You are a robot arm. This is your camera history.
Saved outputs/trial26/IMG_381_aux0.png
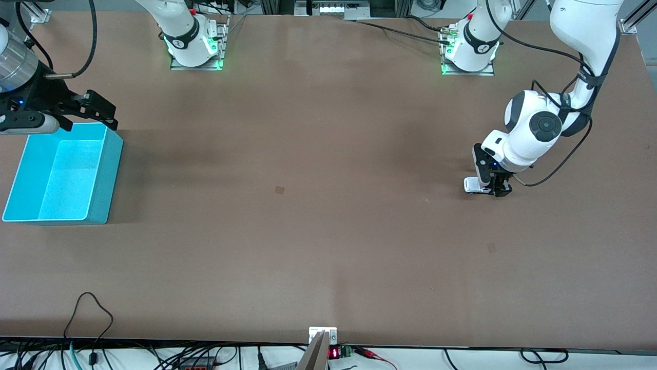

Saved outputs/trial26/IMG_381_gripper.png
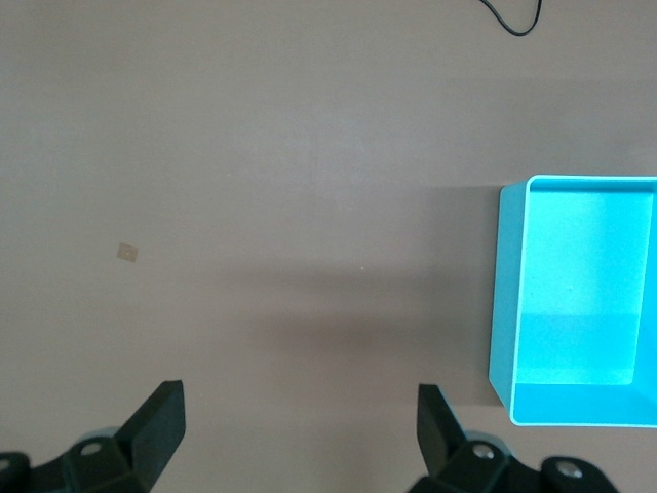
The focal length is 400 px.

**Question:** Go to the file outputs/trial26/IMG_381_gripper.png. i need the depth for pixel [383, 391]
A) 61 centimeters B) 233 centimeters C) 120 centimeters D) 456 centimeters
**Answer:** A

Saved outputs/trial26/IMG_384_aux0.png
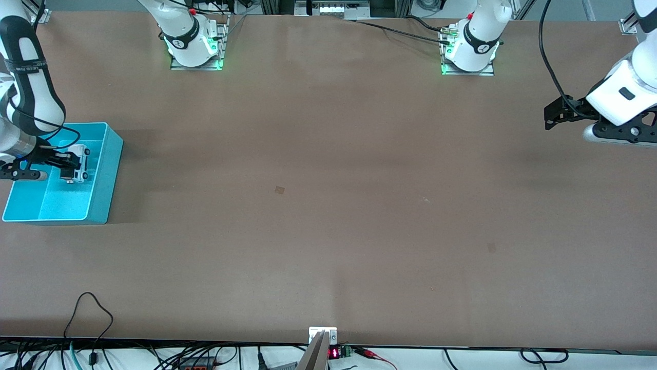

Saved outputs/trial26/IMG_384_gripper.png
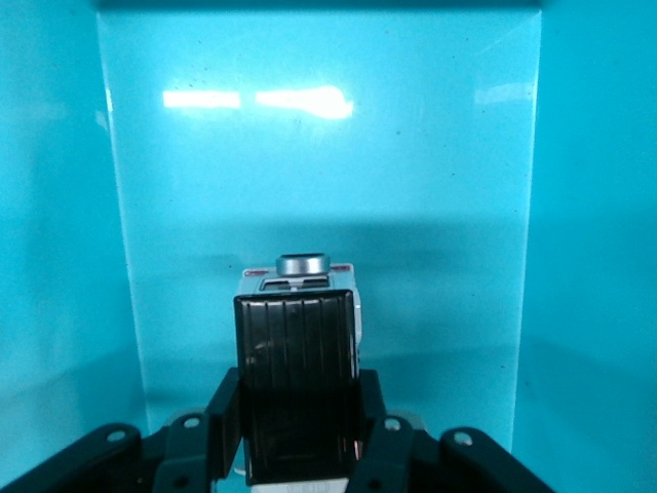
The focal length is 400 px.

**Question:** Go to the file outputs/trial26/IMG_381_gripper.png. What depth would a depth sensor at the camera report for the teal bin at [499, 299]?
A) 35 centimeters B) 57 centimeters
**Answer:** B

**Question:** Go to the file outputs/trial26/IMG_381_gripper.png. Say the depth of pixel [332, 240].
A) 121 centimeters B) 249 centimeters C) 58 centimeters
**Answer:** C

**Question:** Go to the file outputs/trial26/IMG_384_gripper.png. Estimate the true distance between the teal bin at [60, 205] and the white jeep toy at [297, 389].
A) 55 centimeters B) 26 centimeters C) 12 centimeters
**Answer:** C

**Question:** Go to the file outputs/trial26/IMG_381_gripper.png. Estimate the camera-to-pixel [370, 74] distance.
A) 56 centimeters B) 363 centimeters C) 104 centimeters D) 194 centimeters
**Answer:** A

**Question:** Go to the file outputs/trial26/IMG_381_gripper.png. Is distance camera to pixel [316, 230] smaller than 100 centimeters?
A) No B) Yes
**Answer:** B

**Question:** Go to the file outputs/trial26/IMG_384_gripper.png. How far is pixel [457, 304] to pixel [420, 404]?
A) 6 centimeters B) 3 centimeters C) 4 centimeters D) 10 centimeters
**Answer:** A

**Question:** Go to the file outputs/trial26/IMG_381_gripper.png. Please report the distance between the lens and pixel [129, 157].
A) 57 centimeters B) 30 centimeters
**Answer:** A

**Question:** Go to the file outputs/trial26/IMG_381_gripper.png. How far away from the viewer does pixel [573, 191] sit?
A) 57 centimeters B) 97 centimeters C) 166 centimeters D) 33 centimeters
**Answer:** A

